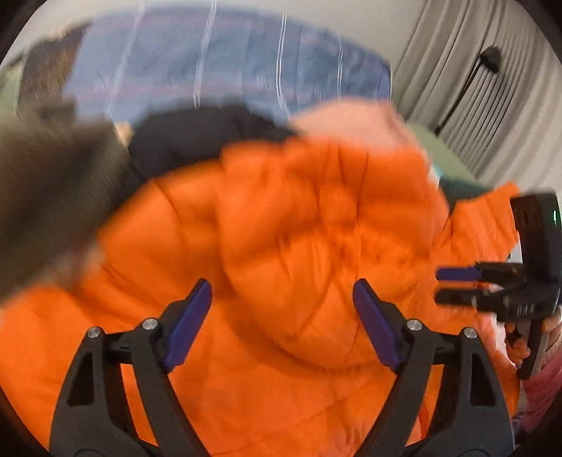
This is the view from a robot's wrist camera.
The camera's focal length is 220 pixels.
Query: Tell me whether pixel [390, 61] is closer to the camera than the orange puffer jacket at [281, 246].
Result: no
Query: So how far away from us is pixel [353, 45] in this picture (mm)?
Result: Around 783mm.
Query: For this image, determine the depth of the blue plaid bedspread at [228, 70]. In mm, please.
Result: Close to 636mm.
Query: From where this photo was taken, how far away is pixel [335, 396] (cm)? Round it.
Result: Roughly 12cm from the viewpoint.
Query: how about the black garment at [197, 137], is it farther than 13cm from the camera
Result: yes
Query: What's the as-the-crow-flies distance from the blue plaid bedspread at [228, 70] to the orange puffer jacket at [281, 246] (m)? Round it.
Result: About 0.77m.
